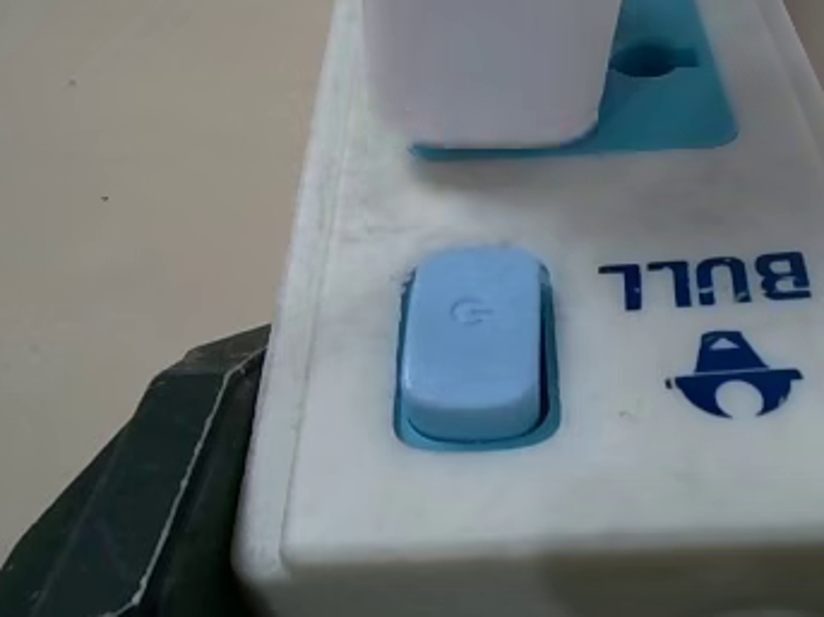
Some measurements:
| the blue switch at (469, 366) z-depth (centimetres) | 7.1 |
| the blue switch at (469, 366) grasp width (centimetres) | 1.1 |
